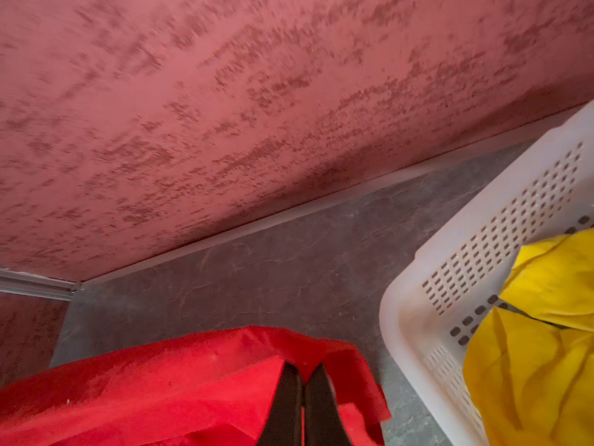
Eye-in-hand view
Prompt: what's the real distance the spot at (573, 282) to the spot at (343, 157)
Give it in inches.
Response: Approx. 9.8 in

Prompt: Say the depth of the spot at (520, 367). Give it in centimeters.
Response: Approx. 21.0 cm

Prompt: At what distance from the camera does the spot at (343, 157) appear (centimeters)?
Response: Approx. 33.4 cm

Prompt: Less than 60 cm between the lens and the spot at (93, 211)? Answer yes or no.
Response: Yes

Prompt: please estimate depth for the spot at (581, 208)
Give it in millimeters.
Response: Approx. 245 mm

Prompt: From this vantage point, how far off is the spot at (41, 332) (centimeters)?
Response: Approx. 60.2 cm

